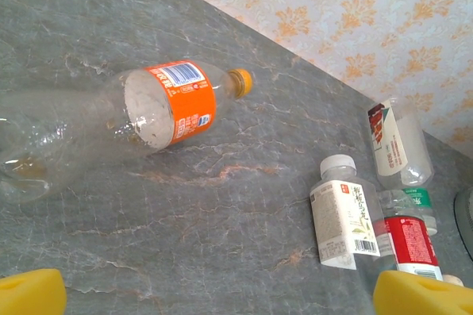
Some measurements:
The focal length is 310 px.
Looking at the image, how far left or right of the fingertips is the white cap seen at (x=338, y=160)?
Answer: right by 140 mm
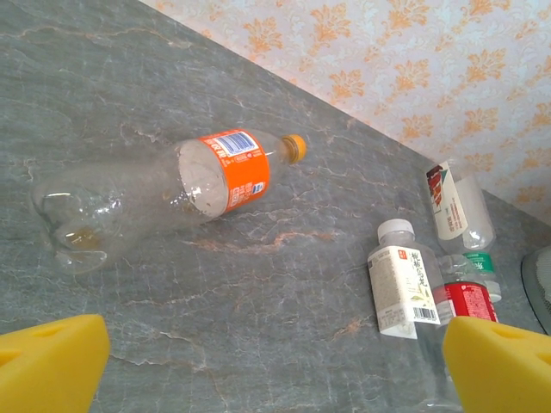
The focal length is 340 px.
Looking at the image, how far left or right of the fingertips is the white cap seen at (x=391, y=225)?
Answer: right by 133 mm
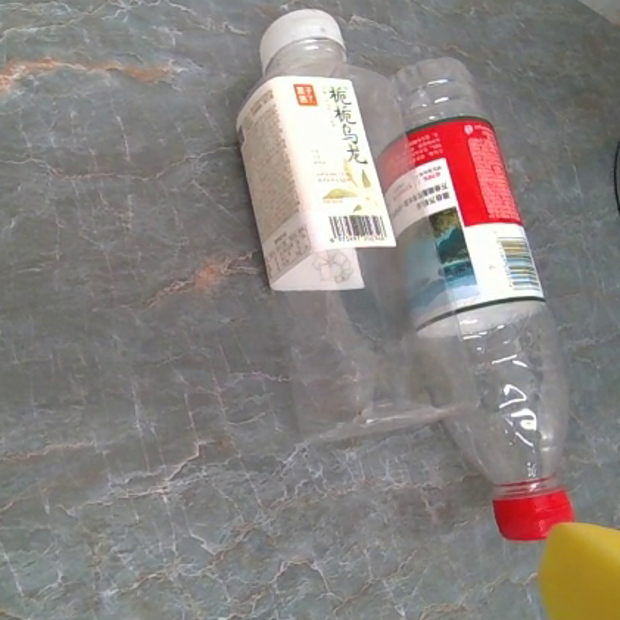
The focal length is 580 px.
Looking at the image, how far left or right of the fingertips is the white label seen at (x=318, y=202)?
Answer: right by 26 mm
